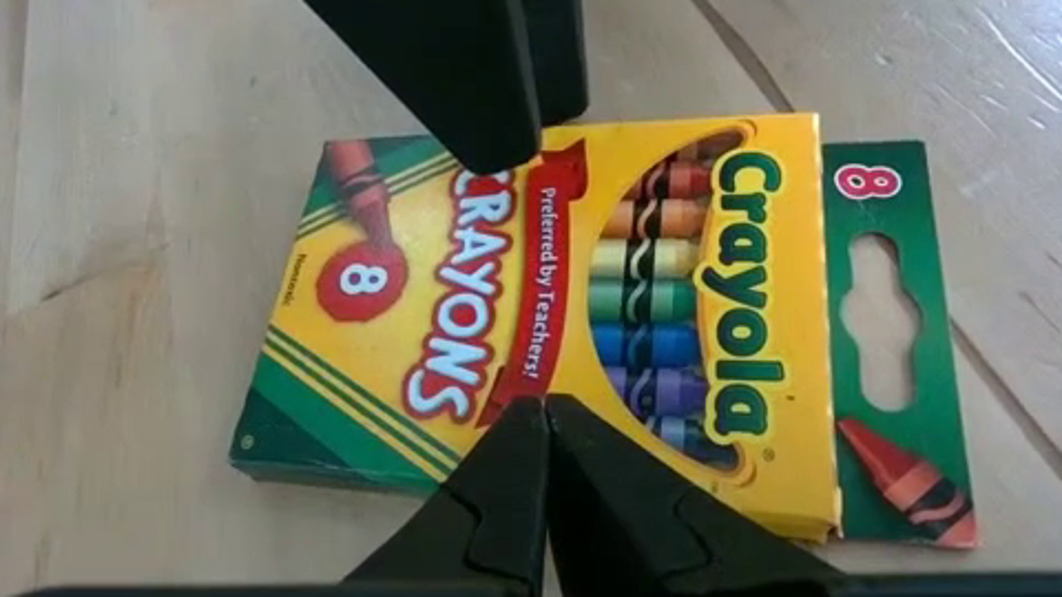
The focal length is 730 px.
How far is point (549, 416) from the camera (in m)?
0.099
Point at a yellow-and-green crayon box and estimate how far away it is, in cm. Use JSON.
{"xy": [598, 275], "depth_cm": 11.2}
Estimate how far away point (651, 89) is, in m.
0.136
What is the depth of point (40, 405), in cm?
14.0
